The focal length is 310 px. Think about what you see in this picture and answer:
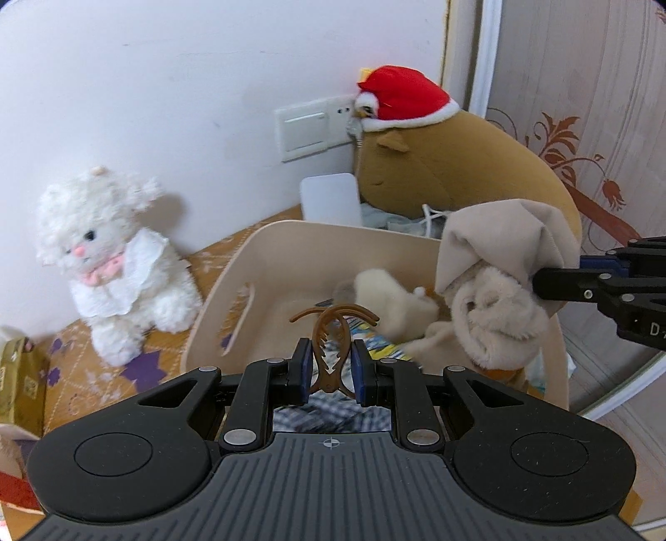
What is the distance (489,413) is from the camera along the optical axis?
0.219 ft

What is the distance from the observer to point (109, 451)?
1.90 inches

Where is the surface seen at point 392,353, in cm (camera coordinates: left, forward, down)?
(-4.9, 25.1, 6.4)

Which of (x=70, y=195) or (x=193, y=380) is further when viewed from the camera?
(x=70, y=195)

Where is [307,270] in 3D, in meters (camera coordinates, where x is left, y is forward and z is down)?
(0.028, 0.350, -0.006)

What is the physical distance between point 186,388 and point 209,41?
0.373 m

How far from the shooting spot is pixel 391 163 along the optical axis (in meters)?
0.431

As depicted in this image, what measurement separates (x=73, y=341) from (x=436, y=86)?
2.177 ft

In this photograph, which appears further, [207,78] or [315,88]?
[315,88]

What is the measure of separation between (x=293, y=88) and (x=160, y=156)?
0.206m

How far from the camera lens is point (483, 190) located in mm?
400

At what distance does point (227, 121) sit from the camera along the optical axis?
35.8 centimetres

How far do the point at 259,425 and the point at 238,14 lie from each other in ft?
1.351

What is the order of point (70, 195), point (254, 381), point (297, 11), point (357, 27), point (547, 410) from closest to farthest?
point (547, 410) < point (254, 381) < point (70, 195) < point (297, 11) < point (357, 27)

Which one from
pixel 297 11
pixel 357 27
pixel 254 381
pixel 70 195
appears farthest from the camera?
pixel 357 27

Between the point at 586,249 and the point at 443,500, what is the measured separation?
0.703 metres

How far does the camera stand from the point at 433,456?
55mm

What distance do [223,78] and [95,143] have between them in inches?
6.86

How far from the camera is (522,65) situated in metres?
0.420

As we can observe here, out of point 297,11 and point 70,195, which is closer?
point 70,195

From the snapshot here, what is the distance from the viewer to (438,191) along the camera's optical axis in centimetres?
42.5

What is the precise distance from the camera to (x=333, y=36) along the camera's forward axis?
35.6 centimetres

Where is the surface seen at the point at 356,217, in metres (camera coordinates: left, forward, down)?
(-0.029, 0.364, -0.068)
